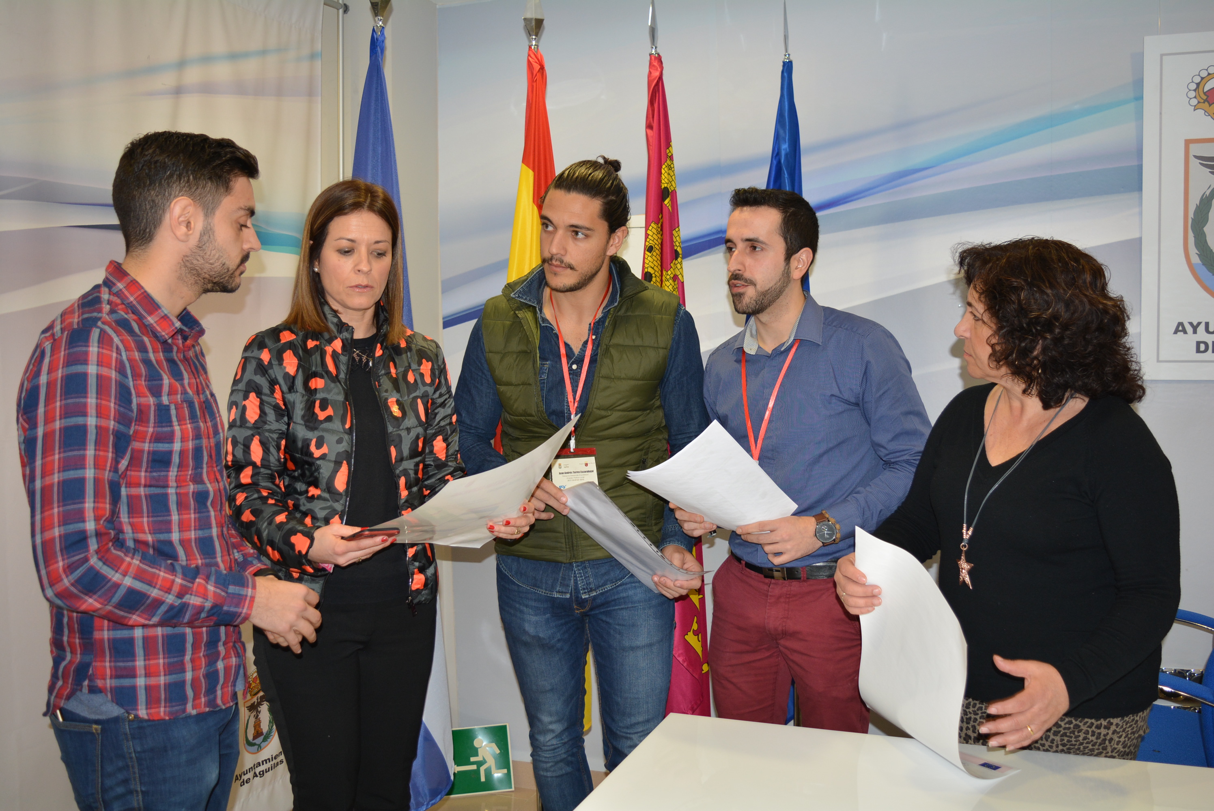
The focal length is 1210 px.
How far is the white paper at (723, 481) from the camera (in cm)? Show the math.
Opposite edges: (627, 472), (797, 507)
True size ≈ 29.5 cm
Apparent size = sqrt((797 - 627)^2 + (507 - 472)^2) = 174 px
Distance from the camera = focal length * true size / apparent size = 1210 * 29.5 / 174 = 205.1 cm
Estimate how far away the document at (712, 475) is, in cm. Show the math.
Opposite edges: (628, 472), (797, 506)
True size ≈ 29.4 cm
Apparent size = sqrt((797 - 628)^2 + (506 - 472)^2) = 172 px
Distance from the camera = focal length * true size / apparent size = 1210 * 29.4 / 172 = 206.8 cm
